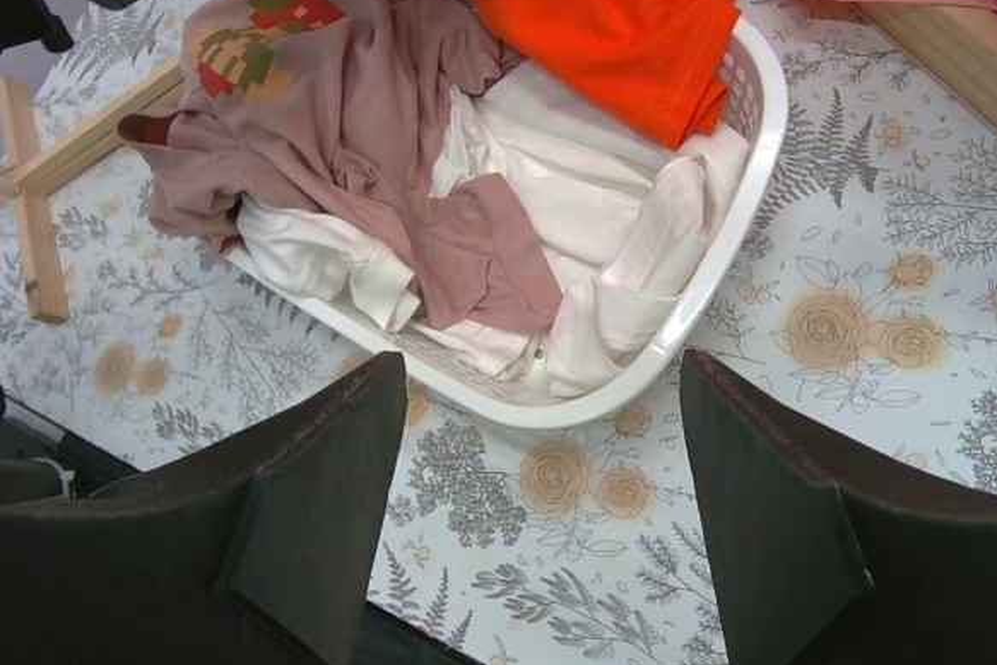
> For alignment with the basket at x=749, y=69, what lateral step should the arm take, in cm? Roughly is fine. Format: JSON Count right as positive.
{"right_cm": 10}
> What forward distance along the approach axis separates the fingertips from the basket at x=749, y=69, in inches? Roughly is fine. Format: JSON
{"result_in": 9}
